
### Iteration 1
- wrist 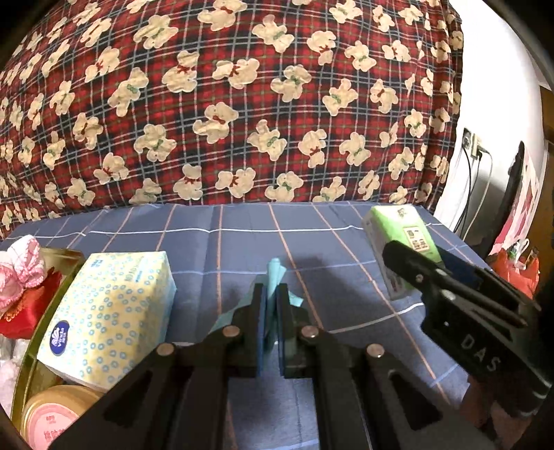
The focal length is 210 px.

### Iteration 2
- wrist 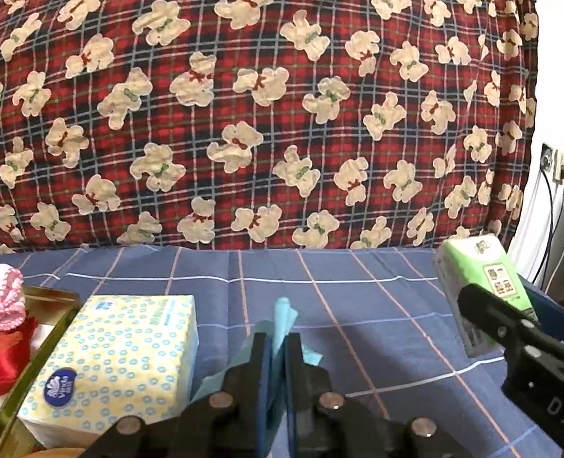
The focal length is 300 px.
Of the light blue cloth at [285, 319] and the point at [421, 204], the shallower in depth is the light blue cloth at [285, 319].
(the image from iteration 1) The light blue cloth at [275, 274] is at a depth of 121 mm.
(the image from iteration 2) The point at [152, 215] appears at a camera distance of 404 mm.
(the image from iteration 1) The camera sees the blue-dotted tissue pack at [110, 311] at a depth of 106 mm.
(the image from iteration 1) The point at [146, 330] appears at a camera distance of 114 mm.
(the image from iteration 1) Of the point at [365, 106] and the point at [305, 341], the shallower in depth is the point at [305, 341].
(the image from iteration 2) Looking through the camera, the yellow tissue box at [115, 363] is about 135 mm away.
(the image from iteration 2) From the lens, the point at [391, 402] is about 188 mm away.
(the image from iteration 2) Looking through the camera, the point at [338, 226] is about 483 mm away.
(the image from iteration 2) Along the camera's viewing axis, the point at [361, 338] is 263 mm out.
